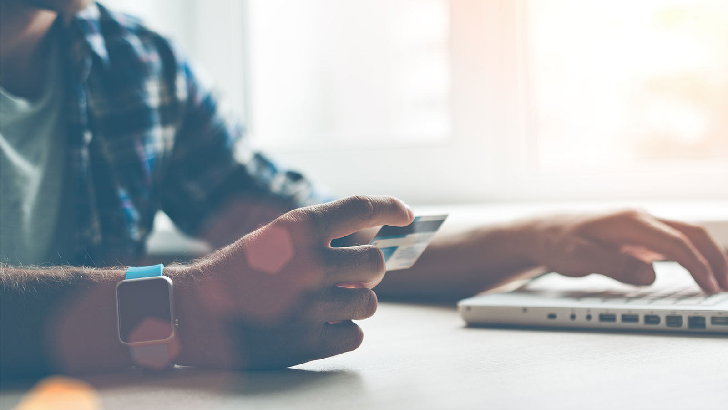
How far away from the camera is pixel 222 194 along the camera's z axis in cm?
111

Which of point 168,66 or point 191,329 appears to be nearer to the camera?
point 191,329

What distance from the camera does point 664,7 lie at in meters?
1.25

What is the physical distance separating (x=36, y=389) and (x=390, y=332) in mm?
340

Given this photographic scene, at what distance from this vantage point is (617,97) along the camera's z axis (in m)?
1.31

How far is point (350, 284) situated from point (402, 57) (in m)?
1.07

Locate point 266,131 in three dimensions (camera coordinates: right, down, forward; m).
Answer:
(-0.28, -0.21, 1.65)

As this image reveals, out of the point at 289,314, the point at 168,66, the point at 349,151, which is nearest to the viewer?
the point at 289,314

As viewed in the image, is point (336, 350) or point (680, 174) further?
point (680, 174)

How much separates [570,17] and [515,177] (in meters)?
0.39

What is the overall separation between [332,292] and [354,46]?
1.14 metres

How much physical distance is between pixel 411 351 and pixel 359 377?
93 millimetres

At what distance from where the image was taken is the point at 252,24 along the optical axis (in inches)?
64.4

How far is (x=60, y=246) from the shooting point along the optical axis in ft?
2.99

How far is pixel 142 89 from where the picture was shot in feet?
3.32

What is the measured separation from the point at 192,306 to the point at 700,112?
119 centimetres

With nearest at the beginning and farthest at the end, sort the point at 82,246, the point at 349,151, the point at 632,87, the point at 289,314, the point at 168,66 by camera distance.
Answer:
1. the point at 289,314
2. the point at 82,246
3. the point at 168,66
4. the point at 632,87
5. the point at 349,151

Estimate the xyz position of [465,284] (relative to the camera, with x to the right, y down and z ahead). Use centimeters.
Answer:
(14, 11, 83)

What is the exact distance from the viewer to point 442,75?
145cm

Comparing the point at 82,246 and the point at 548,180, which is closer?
the point at 82,246

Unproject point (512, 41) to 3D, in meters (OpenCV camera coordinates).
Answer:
(0.35, -0.38, 1.36)

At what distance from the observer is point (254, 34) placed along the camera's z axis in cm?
164

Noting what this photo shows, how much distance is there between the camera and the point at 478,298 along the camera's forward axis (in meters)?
0.69
